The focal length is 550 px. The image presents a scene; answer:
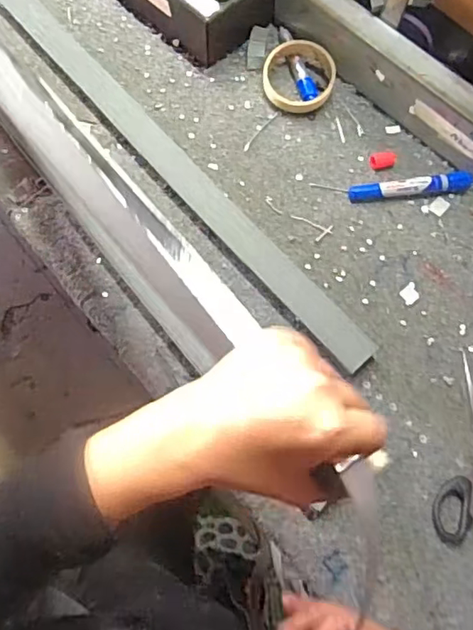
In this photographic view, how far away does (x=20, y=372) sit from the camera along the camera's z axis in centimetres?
149.5

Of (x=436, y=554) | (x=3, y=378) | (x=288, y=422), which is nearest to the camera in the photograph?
(x=288, y=422)

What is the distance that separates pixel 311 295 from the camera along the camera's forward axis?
56.6cm

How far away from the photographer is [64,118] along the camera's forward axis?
45.9 centimetres

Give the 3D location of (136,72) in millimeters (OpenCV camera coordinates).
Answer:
(-128, -310, 655)

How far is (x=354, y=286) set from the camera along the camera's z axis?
0.590 m

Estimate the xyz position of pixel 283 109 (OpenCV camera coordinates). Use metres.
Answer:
(0.056, -0.253, 0.638)

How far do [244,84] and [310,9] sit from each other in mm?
118

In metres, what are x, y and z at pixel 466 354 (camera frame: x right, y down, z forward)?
(0.229, 0.033, 0.572)

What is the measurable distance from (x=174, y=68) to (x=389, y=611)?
60.6 cm

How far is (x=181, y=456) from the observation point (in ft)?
1.030

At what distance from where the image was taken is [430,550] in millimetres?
524

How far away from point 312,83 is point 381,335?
1.016ft

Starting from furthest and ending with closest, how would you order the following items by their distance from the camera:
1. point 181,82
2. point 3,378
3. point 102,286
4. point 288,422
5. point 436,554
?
point 3,378 → point 181,82 → point 102,286 → point 436,554 → point 288,422

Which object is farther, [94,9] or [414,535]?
[94,9]

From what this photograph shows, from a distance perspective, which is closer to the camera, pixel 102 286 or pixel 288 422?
pixel 288 422

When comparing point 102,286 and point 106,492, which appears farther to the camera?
point 102,286

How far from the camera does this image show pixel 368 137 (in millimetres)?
638

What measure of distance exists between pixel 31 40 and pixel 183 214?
32.2 centimetres

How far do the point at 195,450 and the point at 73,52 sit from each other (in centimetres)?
54.7

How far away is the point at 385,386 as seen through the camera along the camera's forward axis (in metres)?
0.567

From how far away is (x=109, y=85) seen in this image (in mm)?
624

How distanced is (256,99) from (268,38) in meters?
0.095
